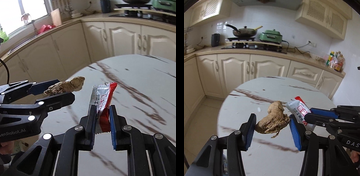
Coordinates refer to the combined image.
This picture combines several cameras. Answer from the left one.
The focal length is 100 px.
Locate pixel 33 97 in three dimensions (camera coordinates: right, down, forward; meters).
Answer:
(-0.719, 0.134, 1.221)

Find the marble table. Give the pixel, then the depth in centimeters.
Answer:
(161, 91), 24.5 centimeters

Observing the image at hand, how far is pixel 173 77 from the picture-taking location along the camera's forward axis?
26.0cm

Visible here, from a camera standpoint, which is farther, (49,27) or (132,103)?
(49,27)

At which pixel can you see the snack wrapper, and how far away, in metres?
(103,101), 0.124 metres

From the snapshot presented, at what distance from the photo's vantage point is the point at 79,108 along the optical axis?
0.283 m

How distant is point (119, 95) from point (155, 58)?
251mm

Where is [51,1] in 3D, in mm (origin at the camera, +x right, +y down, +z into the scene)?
(-661, -1371, 1168)

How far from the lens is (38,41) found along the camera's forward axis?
3.112 feet

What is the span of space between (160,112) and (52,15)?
64.99 inches

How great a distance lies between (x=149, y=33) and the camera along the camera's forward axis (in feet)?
1.975

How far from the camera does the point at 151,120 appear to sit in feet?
0.657

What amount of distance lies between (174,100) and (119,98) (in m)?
0.164

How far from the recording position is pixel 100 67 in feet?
1.280

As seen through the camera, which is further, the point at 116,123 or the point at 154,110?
the point at 154,110

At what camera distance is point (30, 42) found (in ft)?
2.954

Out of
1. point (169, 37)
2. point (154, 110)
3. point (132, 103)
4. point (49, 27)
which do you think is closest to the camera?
point (154, 110)

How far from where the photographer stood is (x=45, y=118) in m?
0.287

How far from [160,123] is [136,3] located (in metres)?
1.024
